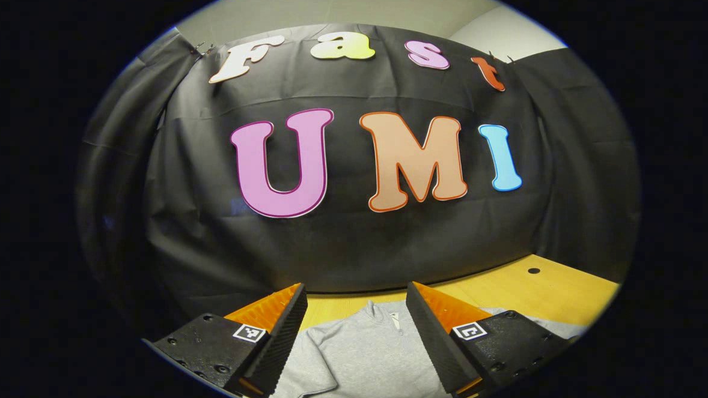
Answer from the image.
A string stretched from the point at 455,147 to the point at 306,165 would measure 46.1 cm.
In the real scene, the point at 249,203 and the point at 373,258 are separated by 40.8 cm, point to point.
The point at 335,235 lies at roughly 53.5 cm from the camera.
